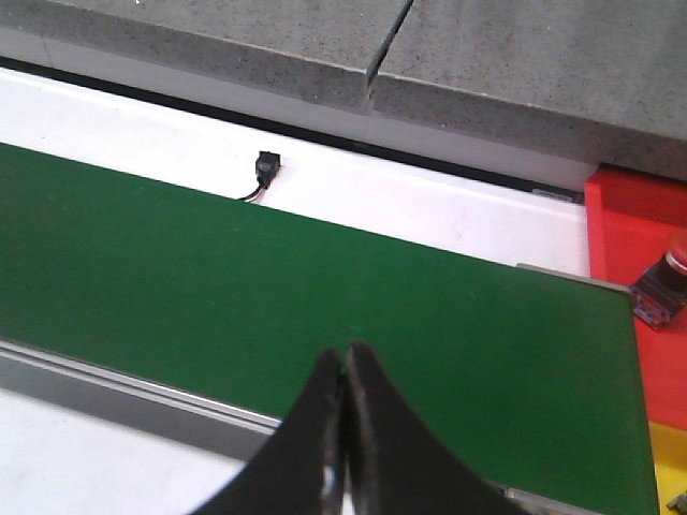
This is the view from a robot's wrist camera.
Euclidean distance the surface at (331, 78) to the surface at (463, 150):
5.7 inches
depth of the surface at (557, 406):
11.5 inches
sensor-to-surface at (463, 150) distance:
20.3 inches
